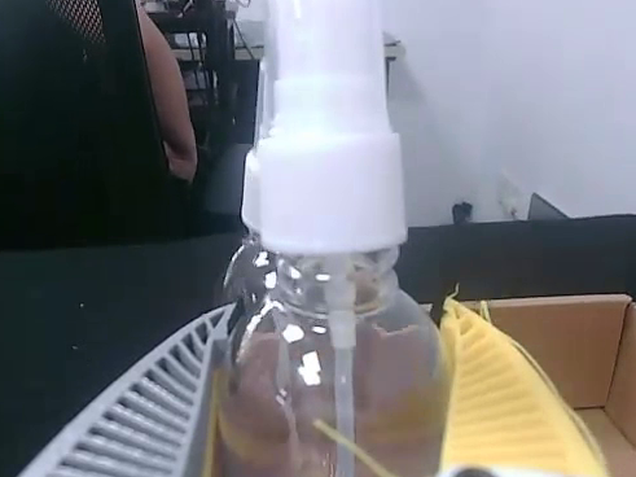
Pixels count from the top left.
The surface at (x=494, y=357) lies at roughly 11 cm from the camera.
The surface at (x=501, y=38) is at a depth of 135 cm.
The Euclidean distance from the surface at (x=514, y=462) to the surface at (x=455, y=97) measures 151 cm.
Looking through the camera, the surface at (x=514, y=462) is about 9 cm away.
